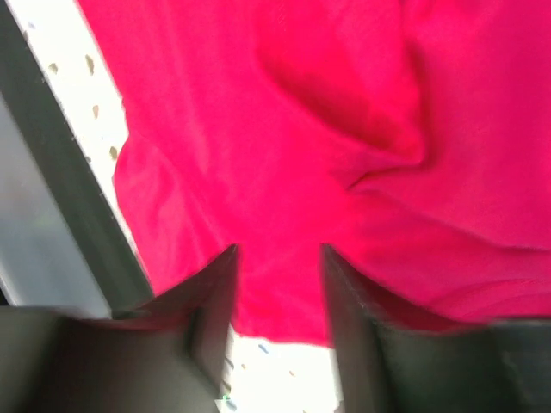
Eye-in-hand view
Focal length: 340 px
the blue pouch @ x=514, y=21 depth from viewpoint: No blue pouch in view
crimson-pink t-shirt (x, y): x=284, y=129
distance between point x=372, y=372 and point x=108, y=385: 45 millimeters
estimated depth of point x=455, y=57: 136 millimeters
